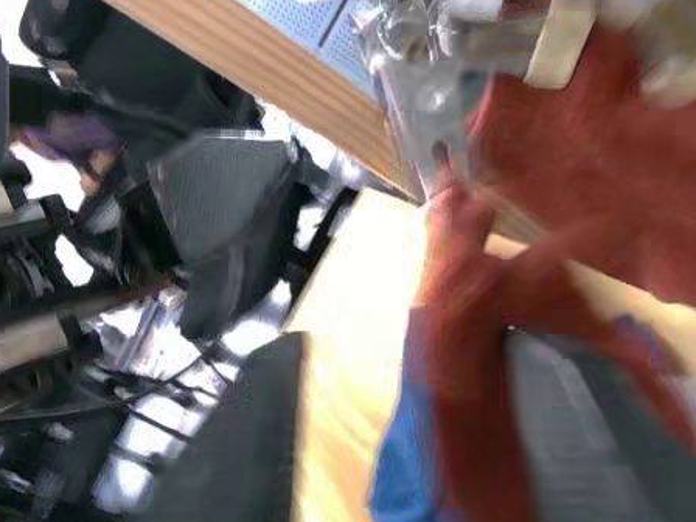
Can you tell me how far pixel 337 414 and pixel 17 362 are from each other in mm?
370

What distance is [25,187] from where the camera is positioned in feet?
0.546

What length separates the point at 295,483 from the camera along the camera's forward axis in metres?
0.071

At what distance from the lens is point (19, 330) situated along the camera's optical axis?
15.2cm

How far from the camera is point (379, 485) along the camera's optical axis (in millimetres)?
383

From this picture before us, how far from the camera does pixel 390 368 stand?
468 millimetres

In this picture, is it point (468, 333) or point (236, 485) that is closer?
point (236, 485)

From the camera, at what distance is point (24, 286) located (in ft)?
0.512

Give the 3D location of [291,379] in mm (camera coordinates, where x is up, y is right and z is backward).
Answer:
(-17, -8, -84)

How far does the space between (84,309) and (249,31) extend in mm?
331

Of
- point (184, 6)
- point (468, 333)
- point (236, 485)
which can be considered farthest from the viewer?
point (184, 6)

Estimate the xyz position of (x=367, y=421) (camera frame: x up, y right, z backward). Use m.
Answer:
(-0.122, 0.015, -0.457)

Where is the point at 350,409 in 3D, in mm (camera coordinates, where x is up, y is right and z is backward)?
(-120, 2, -487)

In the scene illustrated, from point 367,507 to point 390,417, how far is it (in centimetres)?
6.2

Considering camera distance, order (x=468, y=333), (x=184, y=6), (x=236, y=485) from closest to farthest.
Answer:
(x=236, y=485)
(x=468, y=333)
(x=184, y=6)

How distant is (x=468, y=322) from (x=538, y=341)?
0.015 m

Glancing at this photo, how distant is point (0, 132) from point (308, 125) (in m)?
0.314

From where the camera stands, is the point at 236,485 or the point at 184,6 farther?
the point at 184,6

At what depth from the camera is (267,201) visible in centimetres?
16.0

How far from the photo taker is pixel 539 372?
0.277 feet

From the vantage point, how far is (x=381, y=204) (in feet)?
2.106

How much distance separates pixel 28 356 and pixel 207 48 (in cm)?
32.0
